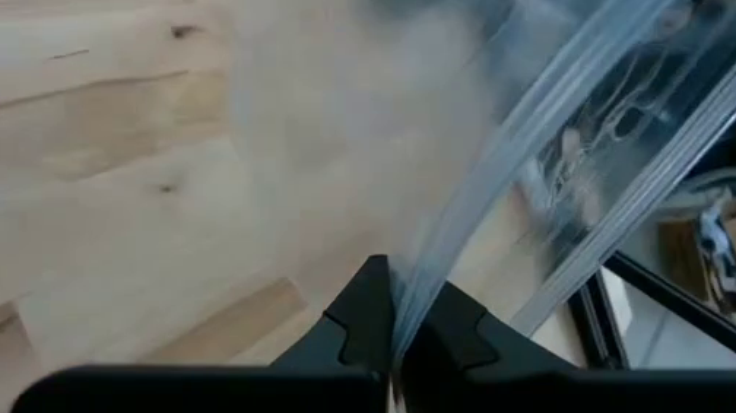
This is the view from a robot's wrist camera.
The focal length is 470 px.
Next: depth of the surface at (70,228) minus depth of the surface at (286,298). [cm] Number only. -8.6
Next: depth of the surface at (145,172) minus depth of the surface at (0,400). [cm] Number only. 5.8
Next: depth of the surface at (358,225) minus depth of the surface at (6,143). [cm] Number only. 15.6
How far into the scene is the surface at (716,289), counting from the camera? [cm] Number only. 323.9
